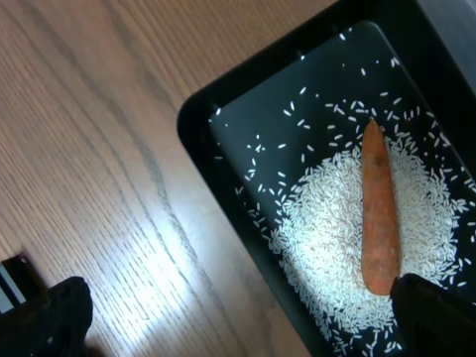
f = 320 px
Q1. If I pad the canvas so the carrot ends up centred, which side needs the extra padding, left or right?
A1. right

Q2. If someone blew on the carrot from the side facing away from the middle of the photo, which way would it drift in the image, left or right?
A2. left

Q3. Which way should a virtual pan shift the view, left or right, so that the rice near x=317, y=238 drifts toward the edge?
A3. left

